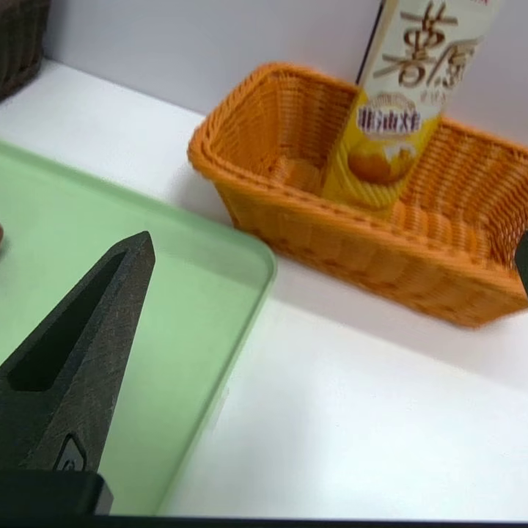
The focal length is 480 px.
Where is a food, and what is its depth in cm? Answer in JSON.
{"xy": [430, 30], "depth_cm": 27.3}
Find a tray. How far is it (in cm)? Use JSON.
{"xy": [64, 213], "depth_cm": 37.3}
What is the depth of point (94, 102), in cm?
49.4
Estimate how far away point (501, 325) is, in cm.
39.3
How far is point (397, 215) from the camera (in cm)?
45.1
